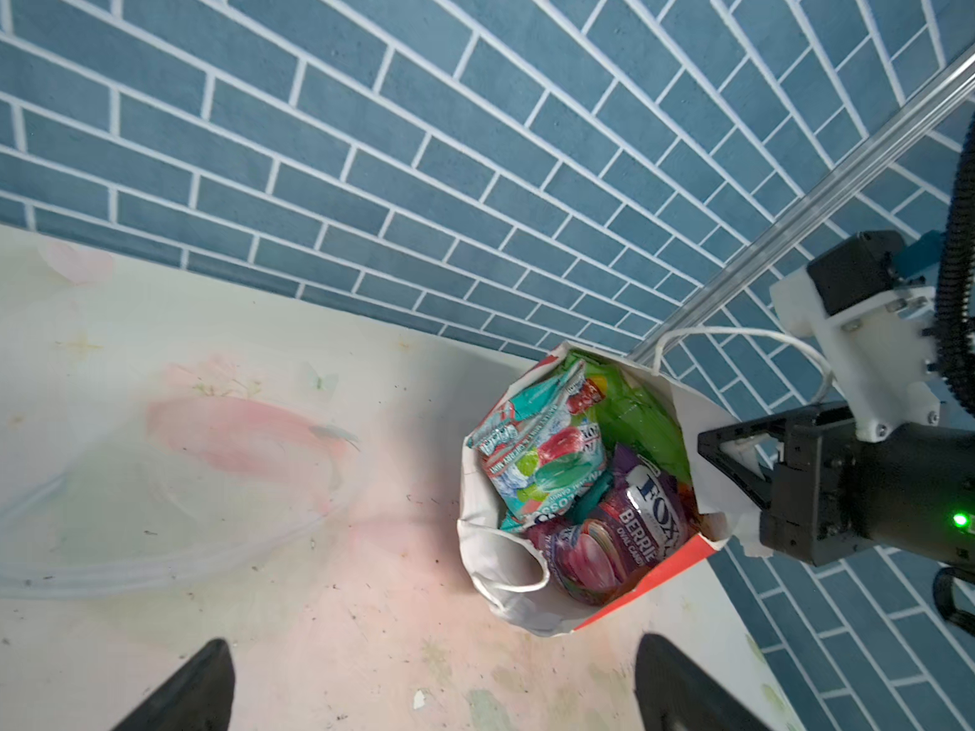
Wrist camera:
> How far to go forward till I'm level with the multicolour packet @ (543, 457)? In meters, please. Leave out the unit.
0.226
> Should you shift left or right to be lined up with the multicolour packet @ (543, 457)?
right
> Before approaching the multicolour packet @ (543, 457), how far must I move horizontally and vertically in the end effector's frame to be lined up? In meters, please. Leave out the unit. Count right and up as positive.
[0.093, -0.096]
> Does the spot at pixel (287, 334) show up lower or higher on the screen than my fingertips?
higher
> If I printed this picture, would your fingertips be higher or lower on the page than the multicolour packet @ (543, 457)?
lower
